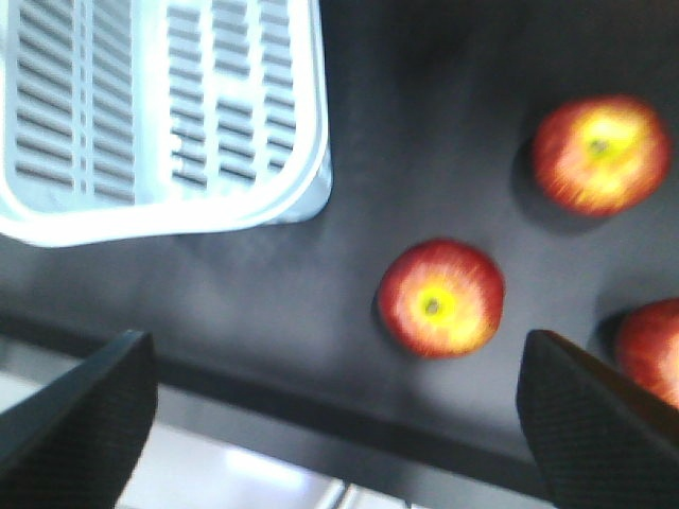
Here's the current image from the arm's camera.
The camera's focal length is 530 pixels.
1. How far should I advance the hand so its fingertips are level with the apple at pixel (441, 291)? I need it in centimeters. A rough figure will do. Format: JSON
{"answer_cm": 18}
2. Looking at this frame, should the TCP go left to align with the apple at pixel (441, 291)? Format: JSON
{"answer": false}
